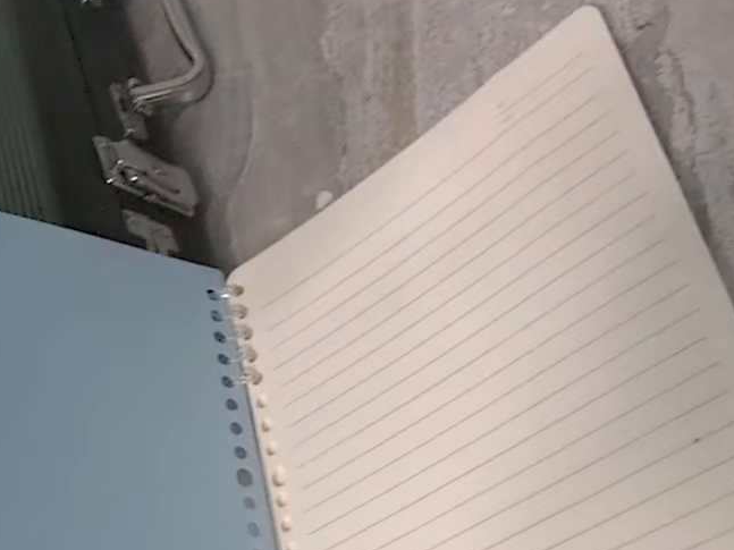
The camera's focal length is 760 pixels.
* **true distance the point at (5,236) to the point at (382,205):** 13 cm
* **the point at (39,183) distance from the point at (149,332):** 8 cm
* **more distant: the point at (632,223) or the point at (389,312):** the point at (389,312)
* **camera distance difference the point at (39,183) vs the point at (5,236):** 6 cm
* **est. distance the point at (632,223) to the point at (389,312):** 10 cm
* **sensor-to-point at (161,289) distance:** 33 cm
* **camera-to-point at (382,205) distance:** 31 cm
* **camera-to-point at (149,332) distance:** 31 cm
